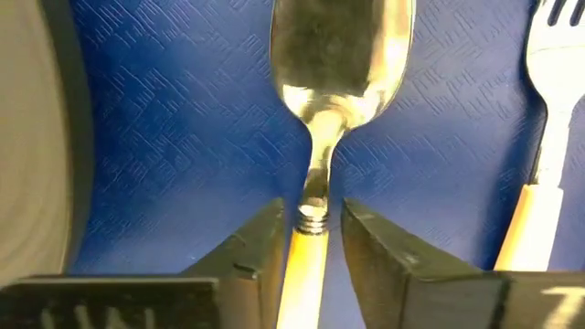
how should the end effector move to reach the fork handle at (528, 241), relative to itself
Right by 72 mm, then down by 6 mm, then back by 10 mm
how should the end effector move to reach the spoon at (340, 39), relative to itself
Right by 4 mm, then up by 59 mm, then back by 3 mm
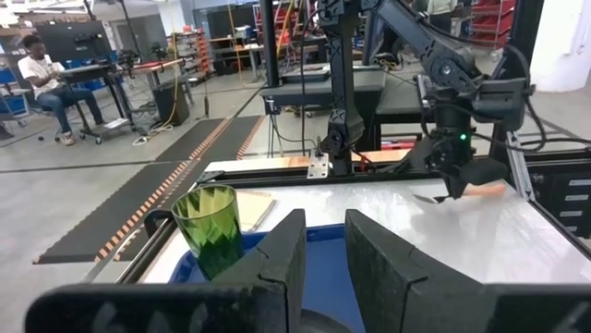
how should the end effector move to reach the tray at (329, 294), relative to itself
Right by 35 mm, then down by 269 mm, then forward by 256 mm
